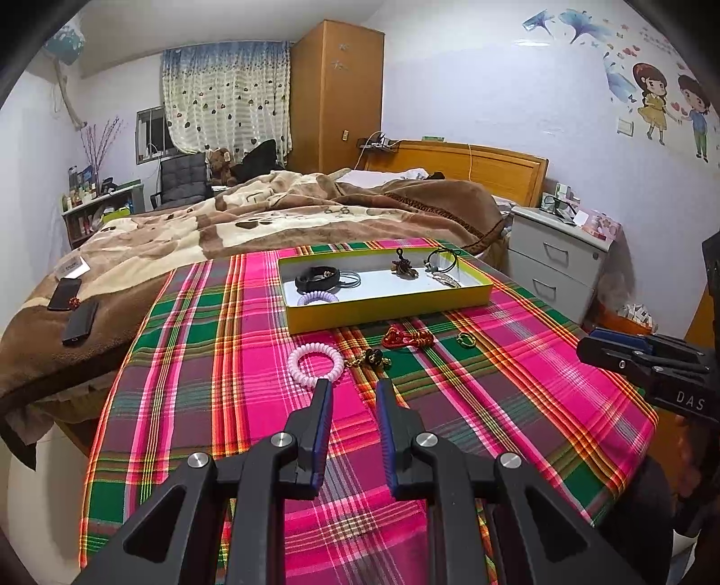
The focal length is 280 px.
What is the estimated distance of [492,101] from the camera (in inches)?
42.90

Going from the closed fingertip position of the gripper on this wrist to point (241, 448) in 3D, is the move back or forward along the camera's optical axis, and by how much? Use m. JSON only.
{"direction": "forward", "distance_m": 0.042}

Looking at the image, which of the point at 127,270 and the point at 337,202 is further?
the point at 337,202

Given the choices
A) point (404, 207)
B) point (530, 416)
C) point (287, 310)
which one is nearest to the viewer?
point (530, 416)

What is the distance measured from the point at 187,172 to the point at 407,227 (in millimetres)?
2181

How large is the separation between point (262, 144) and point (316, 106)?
29.98 inches

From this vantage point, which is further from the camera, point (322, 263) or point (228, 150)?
point (228, 150)

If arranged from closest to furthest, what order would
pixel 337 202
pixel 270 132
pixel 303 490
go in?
pixel 303 490
pixel 337 202
pixel 270 132

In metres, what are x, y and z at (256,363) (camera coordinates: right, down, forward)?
(-0.096, 0.047, 0.250)

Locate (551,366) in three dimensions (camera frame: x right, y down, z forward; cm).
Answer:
(22.2, 6.0, 25.6)

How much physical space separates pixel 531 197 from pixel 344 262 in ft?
3.883

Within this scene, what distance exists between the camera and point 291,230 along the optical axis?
2.602ft

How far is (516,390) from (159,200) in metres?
2.727

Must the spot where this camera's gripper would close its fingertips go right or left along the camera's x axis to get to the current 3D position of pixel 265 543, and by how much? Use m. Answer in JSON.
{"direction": "left", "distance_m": 0.019}

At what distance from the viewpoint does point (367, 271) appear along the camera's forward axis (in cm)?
44.2

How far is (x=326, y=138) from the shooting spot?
181.2 cm

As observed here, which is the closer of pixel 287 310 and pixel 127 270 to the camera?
pixel 287 310

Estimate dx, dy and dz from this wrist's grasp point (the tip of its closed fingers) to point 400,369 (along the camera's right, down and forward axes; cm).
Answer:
(4.1, 1.7, 12.5)

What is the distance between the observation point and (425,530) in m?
0.127

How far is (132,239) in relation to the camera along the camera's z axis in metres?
0.743

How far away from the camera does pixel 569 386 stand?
0.227 metres

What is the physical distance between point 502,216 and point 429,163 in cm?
89.8

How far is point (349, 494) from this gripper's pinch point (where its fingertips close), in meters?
0.083

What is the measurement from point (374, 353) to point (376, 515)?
0.481 ft

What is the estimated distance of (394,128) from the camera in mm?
1821

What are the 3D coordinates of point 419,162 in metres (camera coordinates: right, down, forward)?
(0.422, -1.034, 1.638)

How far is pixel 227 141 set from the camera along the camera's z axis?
2024 millimetres
